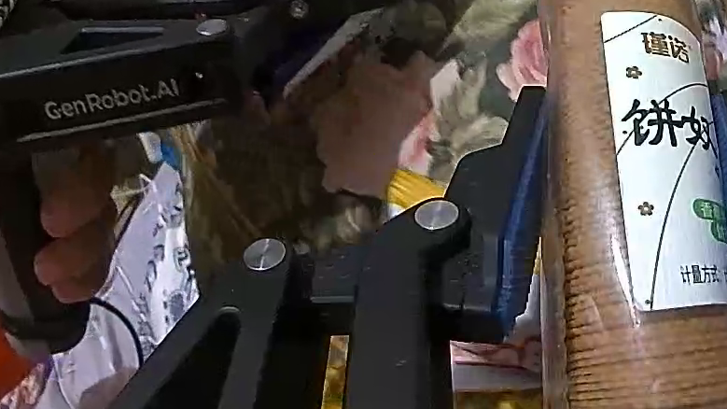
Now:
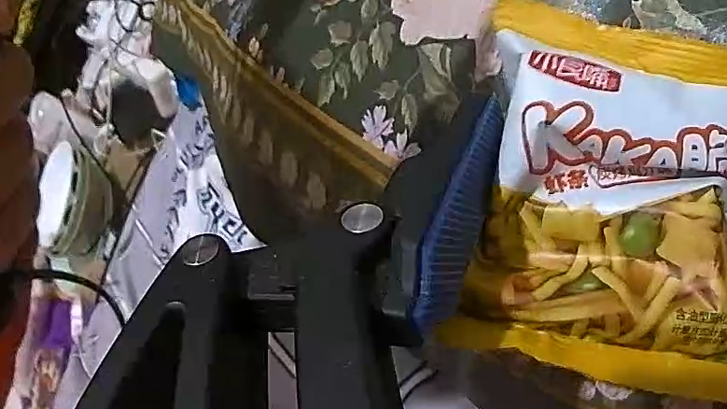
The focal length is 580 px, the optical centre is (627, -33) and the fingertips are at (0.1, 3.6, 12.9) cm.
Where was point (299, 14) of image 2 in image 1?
[245, 141]
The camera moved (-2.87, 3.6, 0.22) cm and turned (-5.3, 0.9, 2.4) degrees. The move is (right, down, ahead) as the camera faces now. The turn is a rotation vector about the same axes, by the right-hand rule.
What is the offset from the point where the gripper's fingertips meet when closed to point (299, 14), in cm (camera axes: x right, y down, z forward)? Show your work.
In image 1: (245, 141)
Lens distortion: too large to triangulate
Estimated depth ≈ 16.9 cm
Right of the camera ≈ -10.8 cm
Down from the camera ≈ 1.5 cm
Offset = (right, down, depth) - fingertips = (-10.8, 1.5, 16.9) - (0.1, 3.6, 12.9) = (-10.9, -2.1, 4.0) cm
Between the fingers? no
